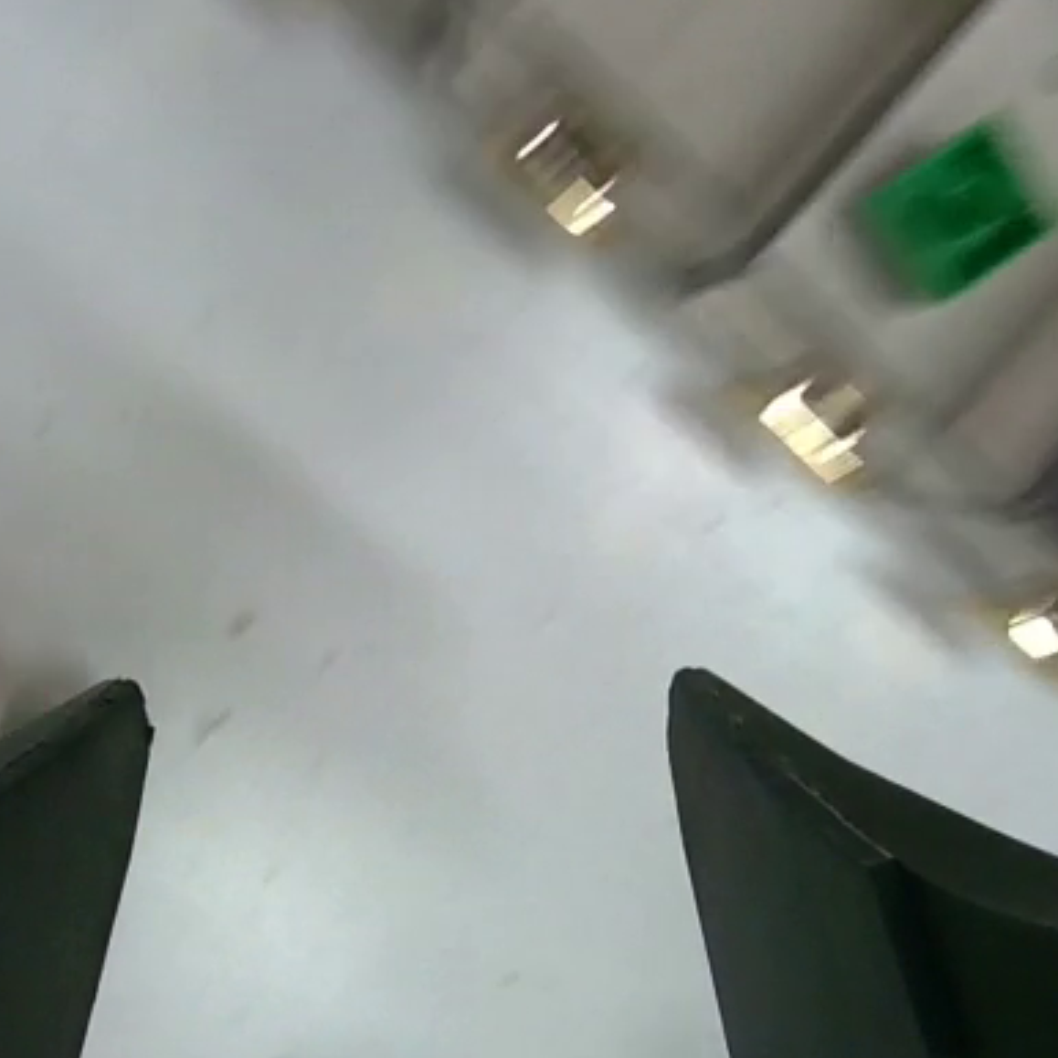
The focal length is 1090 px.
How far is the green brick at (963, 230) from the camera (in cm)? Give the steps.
Actual size ~ 3.2 cm
Edges: (918, 162), (991, 271)
Size in the image = sqrt((991 - 918)**2 + (271 - 162)**2) = 131 px
Depth = focal length * actual size / size in the image = 1090 * 3.2 / 131 = 26.6 cm
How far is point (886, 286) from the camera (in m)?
0.278
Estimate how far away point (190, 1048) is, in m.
0.298
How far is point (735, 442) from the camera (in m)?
0.282
